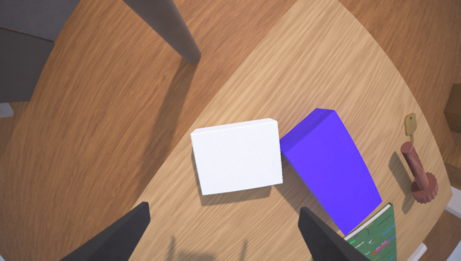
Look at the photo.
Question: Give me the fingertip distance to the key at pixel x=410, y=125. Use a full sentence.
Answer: Measured at the fingertips, my distance to the key at pixel x=410, y=125 is 11.3 in.

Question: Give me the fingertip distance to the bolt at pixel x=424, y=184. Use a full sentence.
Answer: Measured at the fingertips, my distance to the bolt at pixel x=424, y=184 is 12.0 in.

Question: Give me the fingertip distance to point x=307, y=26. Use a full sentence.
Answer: Measured at the fingertips, my distance to point x=307, y=26 is 8.0 in.

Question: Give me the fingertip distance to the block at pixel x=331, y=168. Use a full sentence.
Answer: Measured at the fingertips, my distance to the block at pixel x=331, y=168 is 4.8 in.

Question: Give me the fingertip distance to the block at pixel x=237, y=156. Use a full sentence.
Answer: Measured at the fingertips, my distance to the block at pixel x=237, y=156 is 3.1 in.

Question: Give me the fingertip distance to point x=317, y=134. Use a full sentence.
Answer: Measured at the fingertips, my distance to point x=317, y=134 is 4.4 in.

